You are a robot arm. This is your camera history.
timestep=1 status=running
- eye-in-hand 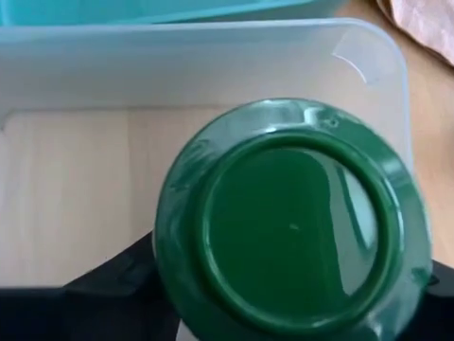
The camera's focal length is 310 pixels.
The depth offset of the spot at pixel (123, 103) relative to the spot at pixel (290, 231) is 4 inches.
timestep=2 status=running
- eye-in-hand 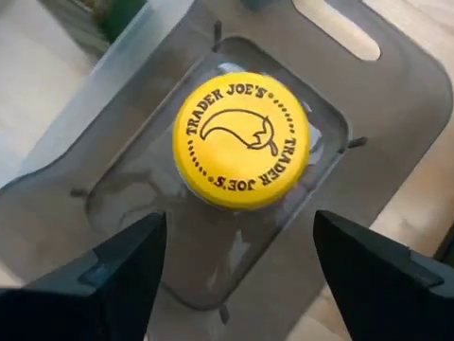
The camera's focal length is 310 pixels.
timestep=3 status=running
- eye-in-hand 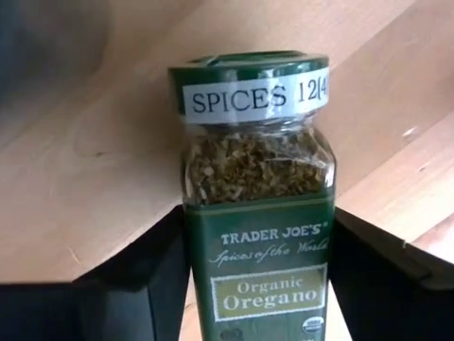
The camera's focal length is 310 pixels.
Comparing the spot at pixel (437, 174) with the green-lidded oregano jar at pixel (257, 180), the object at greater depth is the spot at pixel (437, 174).
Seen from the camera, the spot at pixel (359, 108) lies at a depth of 5 inches.
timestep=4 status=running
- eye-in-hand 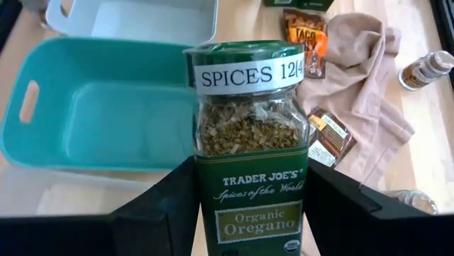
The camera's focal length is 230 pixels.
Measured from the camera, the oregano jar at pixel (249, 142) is 3 inches away.
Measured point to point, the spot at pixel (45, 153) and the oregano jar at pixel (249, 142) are 11 inches apart.
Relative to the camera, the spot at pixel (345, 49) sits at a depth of 14 inches.
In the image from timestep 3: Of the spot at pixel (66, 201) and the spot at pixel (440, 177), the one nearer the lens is the spot at pixel (66, 201).
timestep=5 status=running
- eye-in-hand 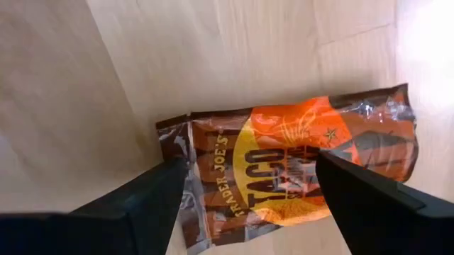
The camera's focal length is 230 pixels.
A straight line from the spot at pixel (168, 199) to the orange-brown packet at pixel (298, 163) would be 3 inches long.
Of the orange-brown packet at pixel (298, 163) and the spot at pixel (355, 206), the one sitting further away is the orange-brown packet at pixel (298, 163).
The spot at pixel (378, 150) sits 5 inches from the camera.
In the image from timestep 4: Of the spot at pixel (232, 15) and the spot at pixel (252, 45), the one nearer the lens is the spot at pixel (252, 45).
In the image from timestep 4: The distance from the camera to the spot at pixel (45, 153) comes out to 10 inches.
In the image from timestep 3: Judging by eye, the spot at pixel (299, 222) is 3 inches from the camera.
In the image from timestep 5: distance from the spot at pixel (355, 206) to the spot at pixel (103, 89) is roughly 4 inches
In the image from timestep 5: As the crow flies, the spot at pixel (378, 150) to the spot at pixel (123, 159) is 5 inches.
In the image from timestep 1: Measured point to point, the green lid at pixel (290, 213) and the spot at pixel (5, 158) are 6 inches apart.
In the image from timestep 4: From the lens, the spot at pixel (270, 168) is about 3 inches away.
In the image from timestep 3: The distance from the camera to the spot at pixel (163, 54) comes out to 4 inches.
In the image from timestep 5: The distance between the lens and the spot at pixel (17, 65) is 4 inches.
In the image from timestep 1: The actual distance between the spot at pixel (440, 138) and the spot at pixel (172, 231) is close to 7 inches.
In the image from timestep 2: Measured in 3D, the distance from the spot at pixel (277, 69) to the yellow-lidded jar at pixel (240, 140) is 6 inches.
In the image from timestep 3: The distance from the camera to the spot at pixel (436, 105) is 5 inches.
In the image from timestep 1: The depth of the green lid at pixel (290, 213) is 2 inches.
